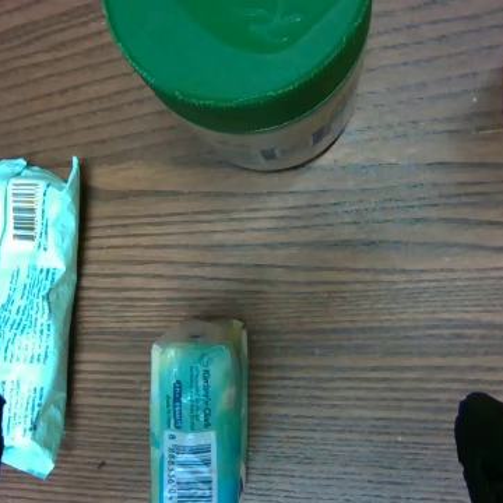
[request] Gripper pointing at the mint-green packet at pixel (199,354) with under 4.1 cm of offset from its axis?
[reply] yep
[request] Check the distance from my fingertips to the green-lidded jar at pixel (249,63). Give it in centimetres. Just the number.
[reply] 7.9
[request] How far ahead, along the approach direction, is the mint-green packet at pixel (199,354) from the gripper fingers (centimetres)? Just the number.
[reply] 4.2
